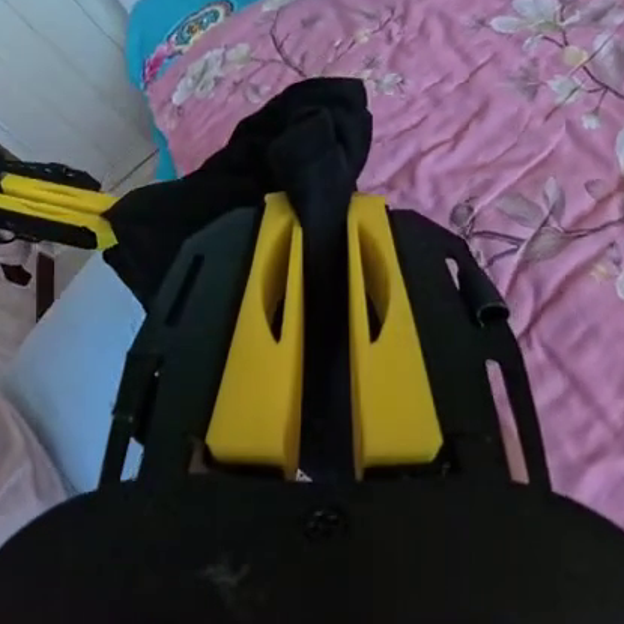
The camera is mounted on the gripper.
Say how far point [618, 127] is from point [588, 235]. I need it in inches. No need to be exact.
Straight-line distance, point [618, 127] to point [588, 235]: 4 in.

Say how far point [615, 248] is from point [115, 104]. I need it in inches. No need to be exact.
Straight-line distance, point [615, 248] to point [115, 104]: 51 in.

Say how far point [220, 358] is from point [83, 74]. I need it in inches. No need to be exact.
Straight-line distance, point [220, 358] to point [83, 74]: 50 in.

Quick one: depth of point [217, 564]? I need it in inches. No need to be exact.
Relative to the camera, point [217, 564] sits at a depth of 2 in.

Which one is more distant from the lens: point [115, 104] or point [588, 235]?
Of the two, point [115, 104] and point [588, 235], the farther is point [115, 104].

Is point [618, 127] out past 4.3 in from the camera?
yes

